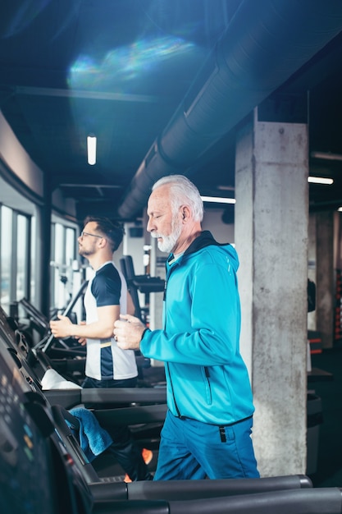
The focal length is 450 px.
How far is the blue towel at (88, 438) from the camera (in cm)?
171.6
